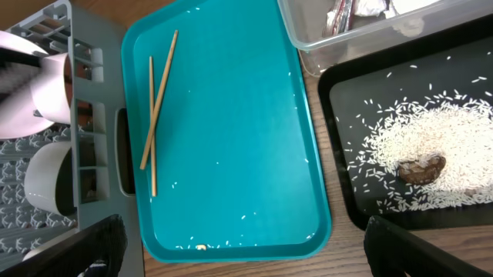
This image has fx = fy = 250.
Please report the up or down distance, in the wrist camera image, between the gripper's pointing line and the black tray near (463, 42).
a. up 5 centimetres
b. down 5 centimetres
a
Sideways distance, fingertips to the black tray near (463, 42)?
a. right 23 centimetres
b. left 23 centimetres
a
I need the approach-axis distance from the fingertips to the black tray near (463, 42).
a. 21 centimetres
b. 13 centimetres
a
